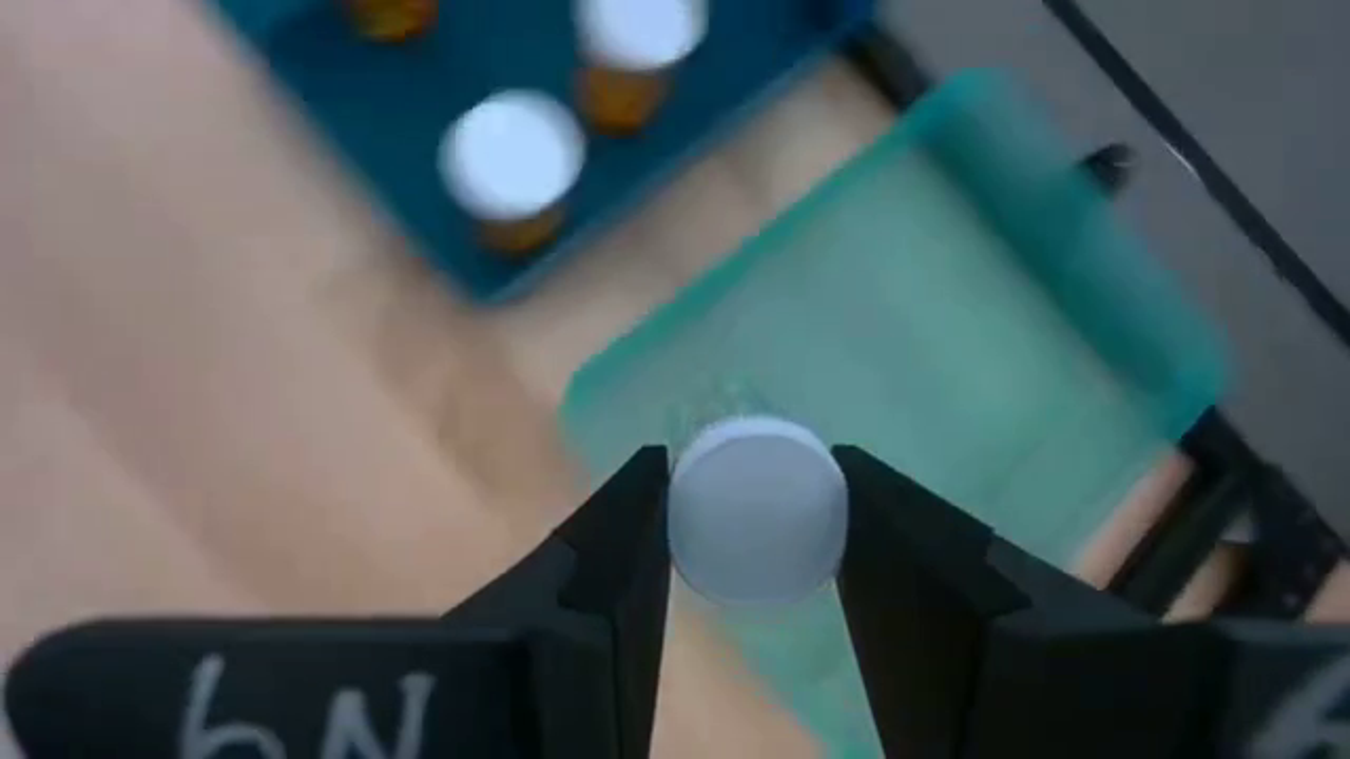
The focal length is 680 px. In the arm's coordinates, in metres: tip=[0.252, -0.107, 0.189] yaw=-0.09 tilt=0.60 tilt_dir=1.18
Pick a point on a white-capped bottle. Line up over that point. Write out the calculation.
White-capped bottle: pixel (754, 509)
Going straight down, the gripper lands at: (740, 497)
Error right in the image ~ -0.004 m
Error up in the image ~ -0.002 m
Image right, in the arm's axes = (cos(yaw), sin(yaw)) = (cos(-0.09), sin(-0.09)) = (0.996, -0.090)
Image up, in the arm's axes = (-sin(yaw), cos(yaw)) = (0.090, 0.996)
Move = error right * image right + error up * image up = -0.004 * (0.996, -0.090) + (-0.002) * (0.090, 0.996) = (-0.004, -0.002) m
Goal = tip + move = (0.252, -0.107) + (-0.004, -0.002) = (0.248, -0.109) m
Length of the move = sqrt((-0.004)**2 + (-0.002)**2) = 0.004 m
Lined up before the move (within 0.02 m)? 0.004 < 0.02, so yes
